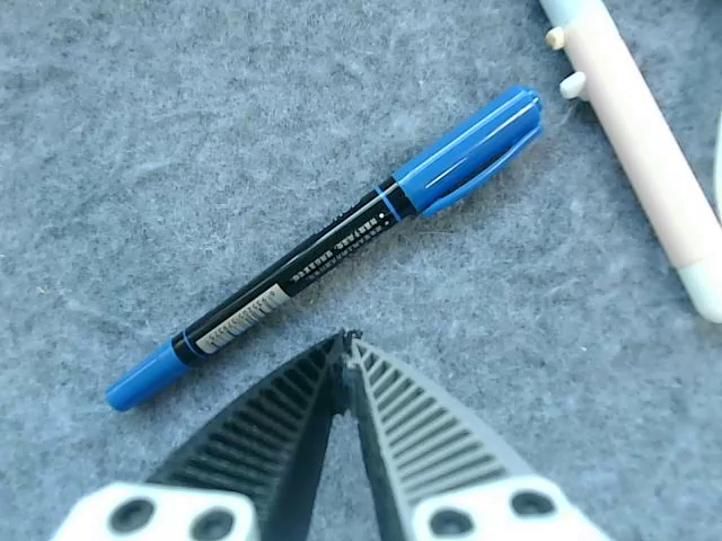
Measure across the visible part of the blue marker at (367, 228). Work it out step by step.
Actual size ≈ 13.7 cm
Endpoints: (118, 410), (540, 103)
Apparent size = √((540 - 118)² + (410 - 103)²) = 522 px
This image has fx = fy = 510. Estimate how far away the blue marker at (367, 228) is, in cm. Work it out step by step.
Depth = focal length · actual size / apparent size = 510 · 13.7 / 522 = 13.4 cm
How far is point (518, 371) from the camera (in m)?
0.131
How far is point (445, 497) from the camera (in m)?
0.074
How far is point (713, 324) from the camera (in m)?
0.124
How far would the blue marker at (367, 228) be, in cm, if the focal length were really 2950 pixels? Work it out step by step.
Depth = focal length · actual size / apparent size = 2950 · 13.7 / 522 = 77.4 cm
